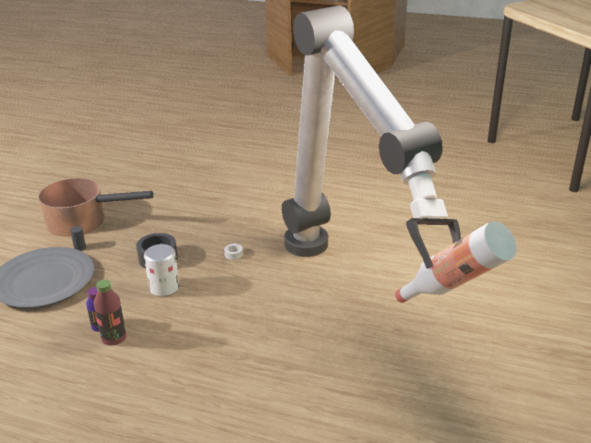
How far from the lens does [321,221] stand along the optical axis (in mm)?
1880

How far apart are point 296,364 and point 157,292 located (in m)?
0.416

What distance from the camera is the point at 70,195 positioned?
2.117 m

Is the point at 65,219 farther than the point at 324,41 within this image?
Yes

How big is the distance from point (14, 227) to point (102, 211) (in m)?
0.253

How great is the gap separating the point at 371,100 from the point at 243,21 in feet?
7.734

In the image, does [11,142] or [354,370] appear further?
[11,142]

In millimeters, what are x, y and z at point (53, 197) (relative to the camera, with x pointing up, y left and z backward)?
(71, 700, -2085)

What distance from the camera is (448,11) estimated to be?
3709 millimetres

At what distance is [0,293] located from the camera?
1.771m

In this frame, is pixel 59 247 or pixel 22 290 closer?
pixel 22 290

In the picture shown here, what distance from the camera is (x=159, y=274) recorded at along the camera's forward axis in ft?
5.674

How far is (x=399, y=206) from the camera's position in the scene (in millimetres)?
2113

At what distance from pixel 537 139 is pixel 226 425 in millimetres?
1579

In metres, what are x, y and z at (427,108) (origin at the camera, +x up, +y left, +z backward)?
(0.425, -0.494, -2.712)

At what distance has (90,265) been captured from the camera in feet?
6.094

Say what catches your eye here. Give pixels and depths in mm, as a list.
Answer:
- cylinder (78, 238): 1922 mm
- bottle (109, 314): 1575 mm

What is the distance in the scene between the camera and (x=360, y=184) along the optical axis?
7.312 ft
